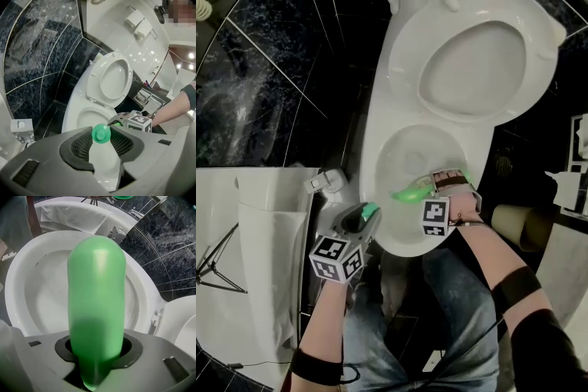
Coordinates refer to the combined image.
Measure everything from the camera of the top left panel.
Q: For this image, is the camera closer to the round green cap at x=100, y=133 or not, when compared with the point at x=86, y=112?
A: yes
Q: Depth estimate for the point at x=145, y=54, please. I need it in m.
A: 0.535 m
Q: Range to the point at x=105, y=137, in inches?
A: 3.8 in
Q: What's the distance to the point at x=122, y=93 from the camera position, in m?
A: 0.442 m
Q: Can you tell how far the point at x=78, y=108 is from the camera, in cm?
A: 29.6 cm
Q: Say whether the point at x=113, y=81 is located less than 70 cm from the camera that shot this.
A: yes
